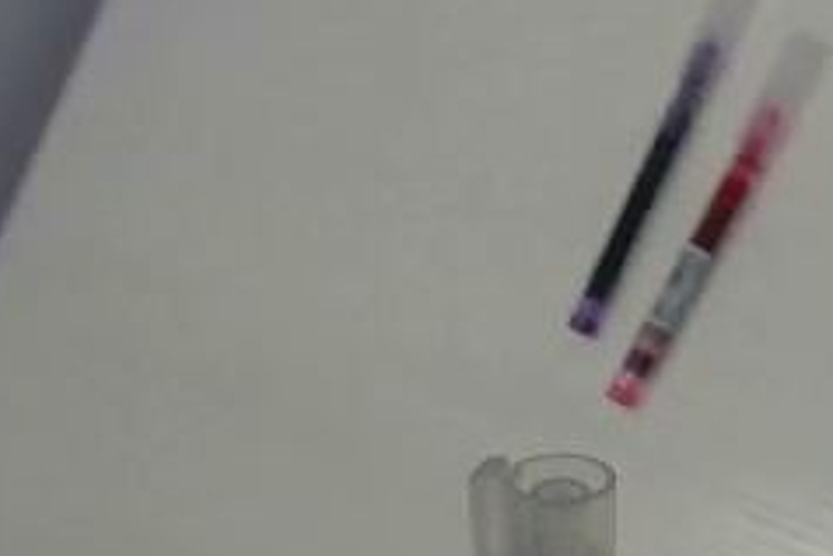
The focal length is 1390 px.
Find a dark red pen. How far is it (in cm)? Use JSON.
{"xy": [803, 50], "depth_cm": 46.3}
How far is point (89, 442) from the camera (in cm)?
58.6
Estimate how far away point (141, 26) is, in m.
0.645
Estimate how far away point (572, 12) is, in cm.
51.7
